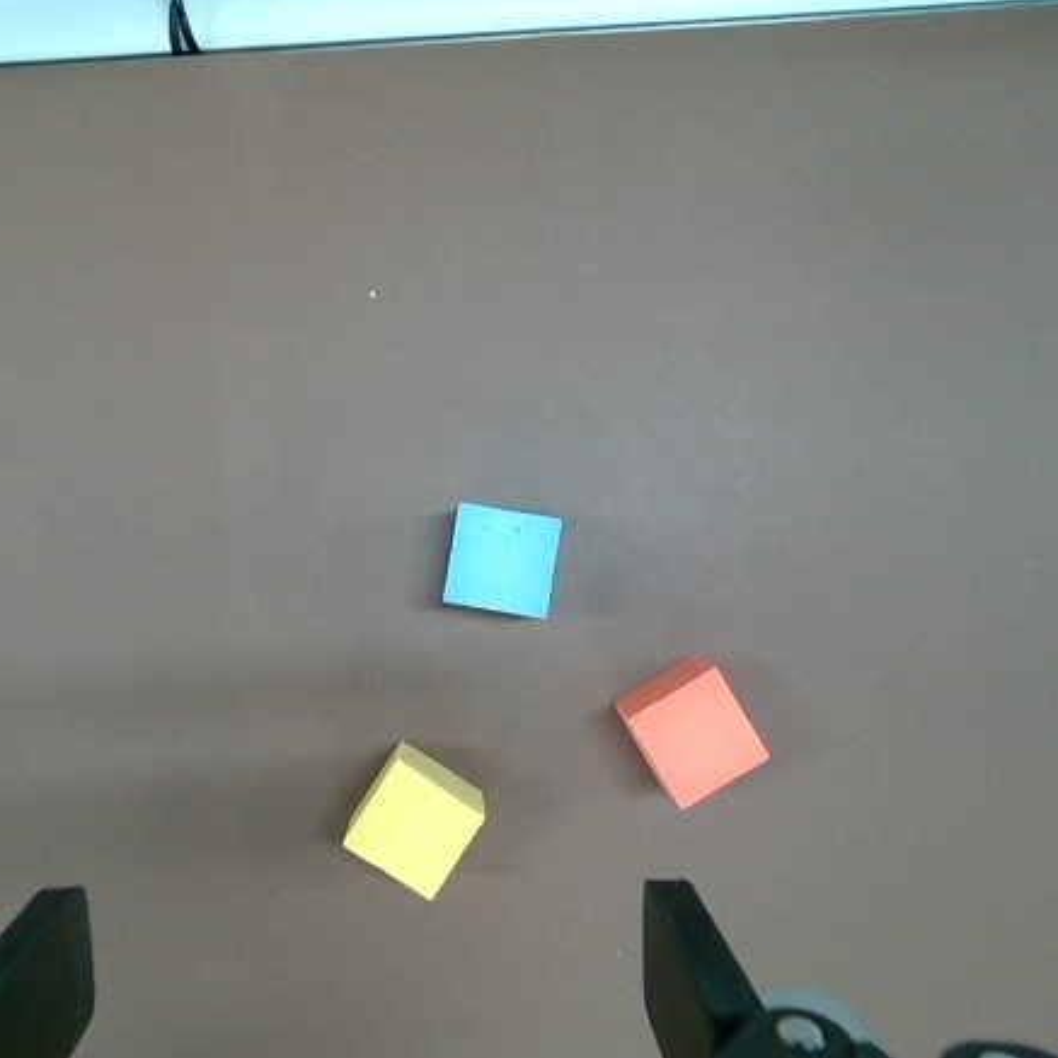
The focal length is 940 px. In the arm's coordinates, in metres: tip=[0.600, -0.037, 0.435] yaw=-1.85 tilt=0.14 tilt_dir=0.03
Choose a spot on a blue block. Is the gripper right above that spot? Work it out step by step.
Blue block: at (502, 567)
Going straight down, the gripper lands at: (436, 660)
Gap right in the picture ≈ 0.041 m
Gap up in the picture ≈ 0.059 m
Picture right, in the arm's axes = (cos(yaw), sin(yaw)) = (cos(-1.85), sin(-1.85)) = (-0.276, -0.961)
Picture up, in the arm's axes = (-sin(yaw), cos(yaw)) = (0.961, -0.276)
Move = gap right * picture right + gap up * picture up = 0.041 * (-0.276, -0.961) + 0.059 * (0.961, -0.276) = (0.045, -0.056) m
Goal = tip + move = (0.600, -0.037) + (0.045, -0.056) = (0.645, -0.093) m
Length of the move = sqrt(0.045^2 + (-0.056)^2) = 0.072 m
Lined up (within 0.02 m)? 0.072 >= 0.02, so no
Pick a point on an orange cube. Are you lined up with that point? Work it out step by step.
Orange cube: at (691, 725)
Going straight down, the gripper lands at: (436, 660)
Gap right in the picture ≈ 0.150 m
Gap up in the picture ≈ -0.034 m
Picture right, in the arm's axes = (cos(yaw), sin(yaw)) = (cos(-1.85), sin(-1.85)) = (-0.276, -0.961)
Picture up, in the arm's axes = (-sin(yaw), cos(yaw)) = (0.961, -0.276)
Move = gap right * picture right + gap up * picture up = 0.150 * (-0.276, -0.961) + (-0.034) * (0.961, -0.276) = (-0.074, -0.135) m
Goal = tip + move = (0.600, -0.037) + (-0.074, -0.135) = (0.526, -0.172) m
Length of the move = sqrt((-0.074)^2 + (-0.135)^2) = 0.154 m
Lined up (within 0.02 m)? 0.154 >= 0.02, so no
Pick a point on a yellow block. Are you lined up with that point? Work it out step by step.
Yellow block: at (420, 814)
Going straight down, the gripper lands at: (436, 660)
Gap right in the picture ≈ -0.008 m
Gap up in the picture ≈ -0.084 m
Picture right, in the arm's axes = (cos(yaw), sin(yaw)) = (cos(-1.85), sin(-1.85)) = (-0.276, -0.961)
Picture up, in the arm's axes = (-sin(yaw), cos(yaw)) = (0.961, -0.276)
Move = gap right * picture right + gap up * picture up = -0.008 * (-0.276, -0.961) + (-0.084) * (0.961, -0.276) = (-0.079, 0.031) m
Goal = tip + move = (0.600, -0.037) + (-0.079, 0.031) = (0.521, -0.006) m
Length of the move = sqrt((-0.079)^2 + 0.031^2) = 0.085 m
Lined up (within 0.02 m)? 0.085 >= 0.02, so no
